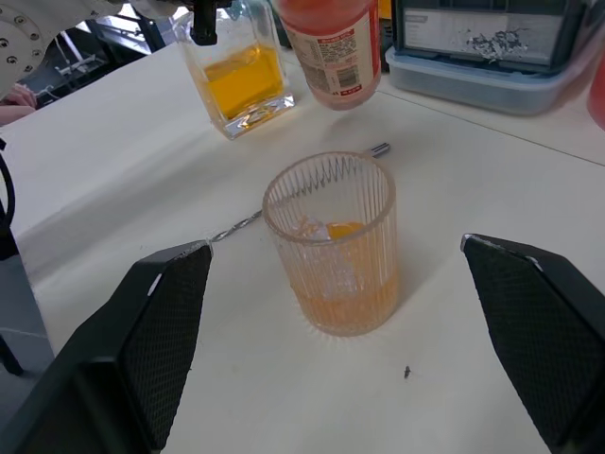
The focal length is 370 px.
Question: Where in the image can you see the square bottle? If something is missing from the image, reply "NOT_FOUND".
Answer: (236, 76)

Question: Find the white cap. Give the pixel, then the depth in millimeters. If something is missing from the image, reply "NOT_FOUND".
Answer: NOT_FOUND

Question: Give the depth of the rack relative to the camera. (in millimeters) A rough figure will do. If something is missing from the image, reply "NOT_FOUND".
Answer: NOT_FOUND

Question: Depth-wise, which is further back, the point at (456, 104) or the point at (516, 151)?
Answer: the point at (456, 104)

